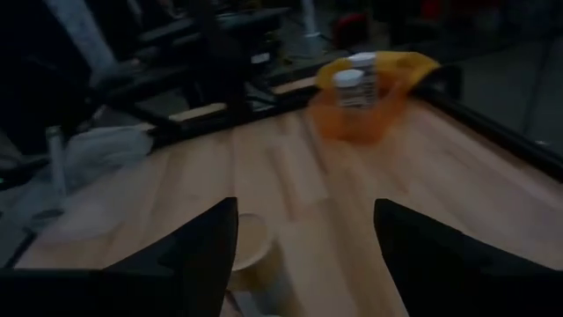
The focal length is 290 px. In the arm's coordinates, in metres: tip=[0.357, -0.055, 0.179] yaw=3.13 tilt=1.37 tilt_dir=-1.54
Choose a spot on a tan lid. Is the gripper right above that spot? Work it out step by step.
Tan lid: at (246, 246)
Going straight down, the gripper lands: below the image
Gap right in the image ≈ -0.058 m
Gap up in the image ≈ 0.061 m
Image right, in the arm's axes = (cos(yaw), sin(yaw)) = (cos(3.13), sin(3.13)) = (-1.000, 0.012)
Image up, in the arm's axes = (-sin(yaw), cos(yaw)) = (-0.012, -1.000)
Move = gap right · image right + gap up · image up = -0.058 · (-1.000, 0.012) + 0.061 · (-0.012, -1.000) = (0.057, -0.062) m
Goal = tip + move = (0.357, -0.055) + (0.057, -0.062) = (0.414, -0.117) m
Length of the move = √(0.057² + (-0.062)²) = 0.084 m
Lined up (within 0.02 m)? 0.084 ≥ 0.02, so no
